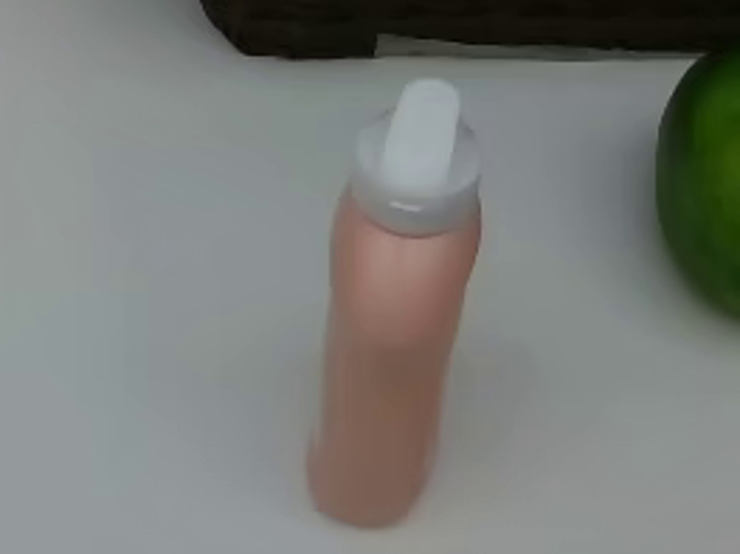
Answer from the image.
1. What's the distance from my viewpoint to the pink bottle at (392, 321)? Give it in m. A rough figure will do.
0.37 m
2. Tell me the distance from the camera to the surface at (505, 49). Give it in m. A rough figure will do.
0.55 m
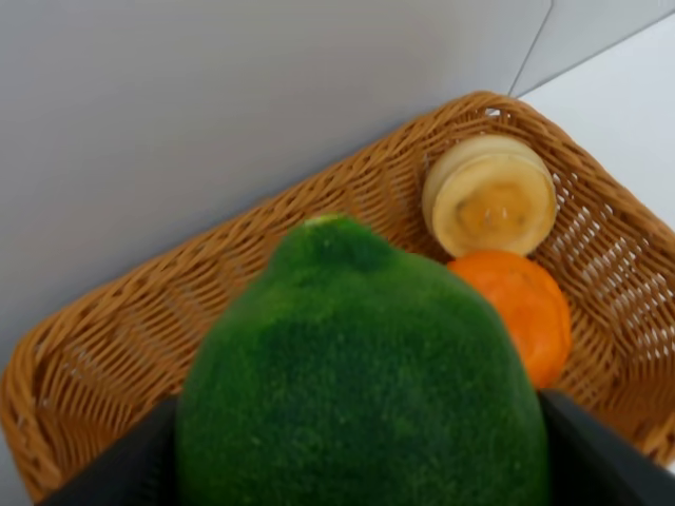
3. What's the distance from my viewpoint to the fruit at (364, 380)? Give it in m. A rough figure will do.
0.09 m
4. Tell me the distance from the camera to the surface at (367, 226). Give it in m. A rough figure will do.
0.35 m
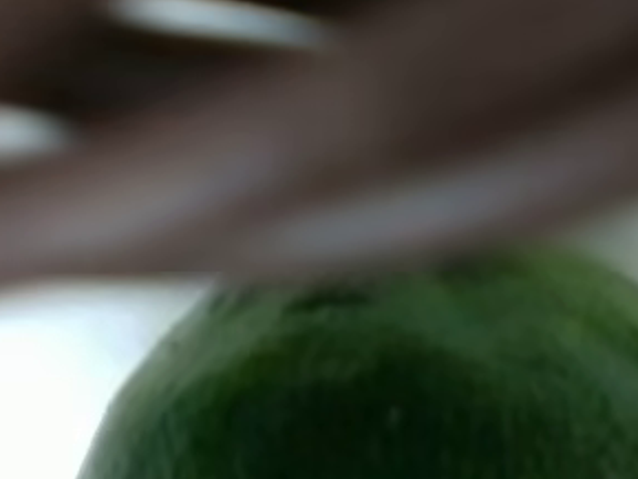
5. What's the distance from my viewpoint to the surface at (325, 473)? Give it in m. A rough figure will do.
0.08 m
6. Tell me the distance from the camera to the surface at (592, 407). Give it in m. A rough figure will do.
0.09 m
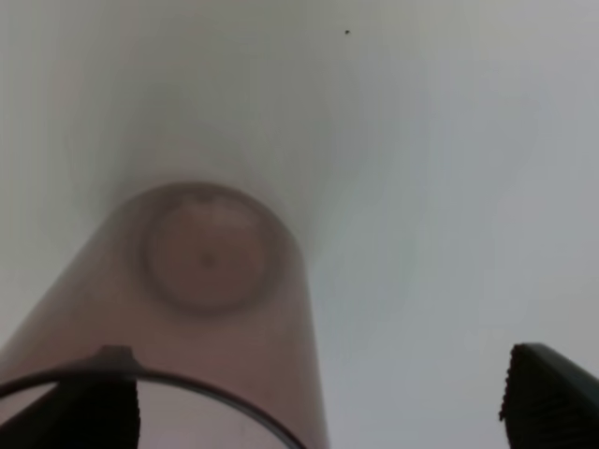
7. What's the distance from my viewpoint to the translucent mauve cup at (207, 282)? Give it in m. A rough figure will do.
0.19 m
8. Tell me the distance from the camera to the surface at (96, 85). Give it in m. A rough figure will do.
0.16 m
